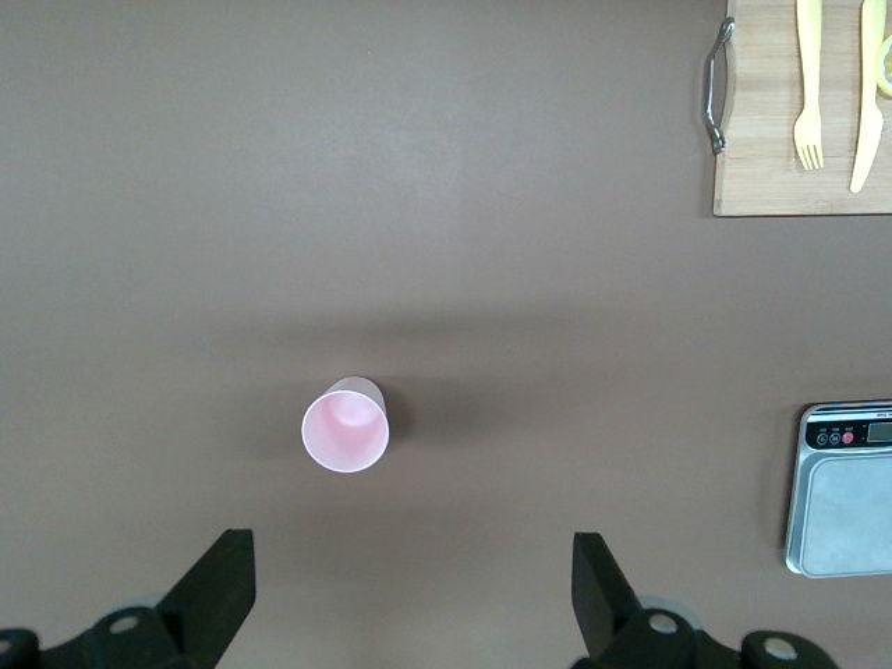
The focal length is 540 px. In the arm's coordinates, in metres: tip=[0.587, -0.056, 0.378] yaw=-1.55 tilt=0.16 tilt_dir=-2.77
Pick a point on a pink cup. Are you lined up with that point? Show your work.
Pink cup: at (344, 428)
Spot straight below the gripper: (417, 311)
Error right in the image ≈ -0.076 m
Error up in the image ≈ -0.112 m
Image right, in the arm's axes = (cos(yaw), sin(yaw)) = (cos(-1.55), sin(-1.55)) = (0.021, -1.000)
Image up, in the arm's axes = (-sin(yaw), cos(yaw)) = (1.000, 0.021)
Move = error right × image right + error up × image up = -0.076 × (0.021, -1.000) + (-0.112) × (1.000, 0.021) = (-0.114, 0.074) m
New position = tip + move = (0.587, -0.056) + (-0.114, 0.074) = (0.473, 0.018) m
Distance to move = √((-0.114)² + 0.074²) = 0.136 m
Lined up (within 0.02 m)? 0.136 ≥ 0.02, so no
